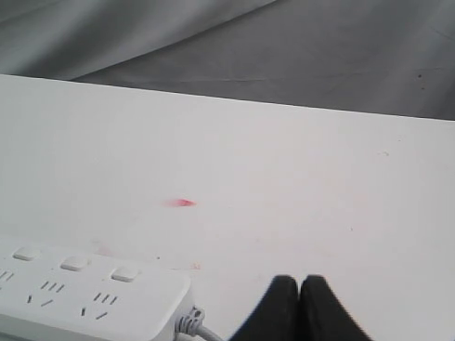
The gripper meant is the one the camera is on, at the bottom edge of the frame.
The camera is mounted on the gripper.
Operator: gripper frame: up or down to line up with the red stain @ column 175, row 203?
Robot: down
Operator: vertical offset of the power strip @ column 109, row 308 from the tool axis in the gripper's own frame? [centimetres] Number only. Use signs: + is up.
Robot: -10
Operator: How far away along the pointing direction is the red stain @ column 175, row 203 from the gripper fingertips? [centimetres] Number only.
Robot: 34
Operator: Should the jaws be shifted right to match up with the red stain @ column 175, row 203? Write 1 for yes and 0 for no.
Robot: 0
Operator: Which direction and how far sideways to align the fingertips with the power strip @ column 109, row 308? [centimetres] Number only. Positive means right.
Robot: -12
